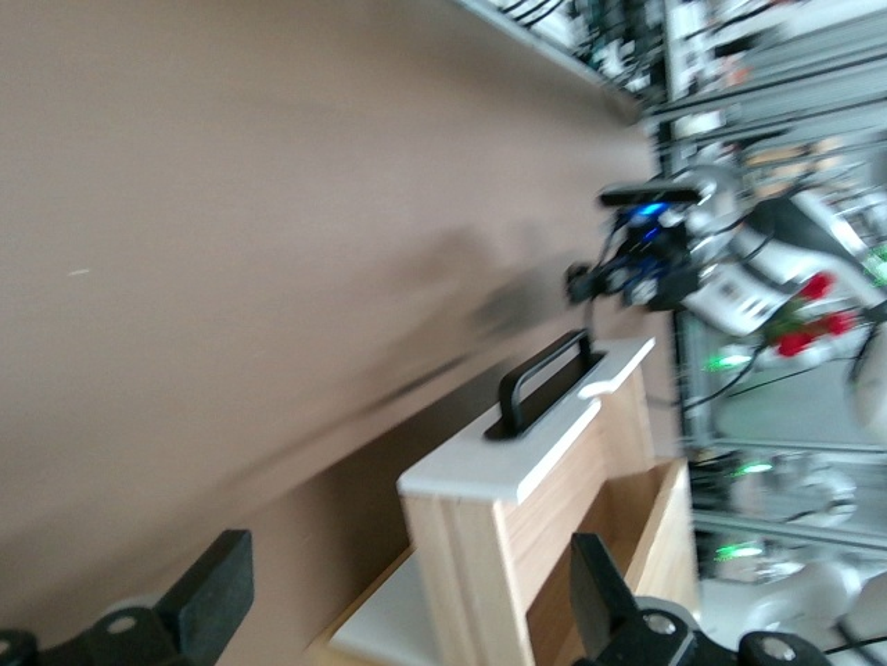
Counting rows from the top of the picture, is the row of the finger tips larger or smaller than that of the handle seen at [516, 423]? Larger
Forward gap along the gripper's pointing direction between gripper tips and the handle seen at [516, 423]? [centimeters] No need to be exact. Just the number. 19
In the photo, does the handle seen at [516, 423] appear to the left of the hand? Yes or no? No
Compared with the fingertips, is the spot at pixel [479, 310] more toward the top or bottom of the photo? Top
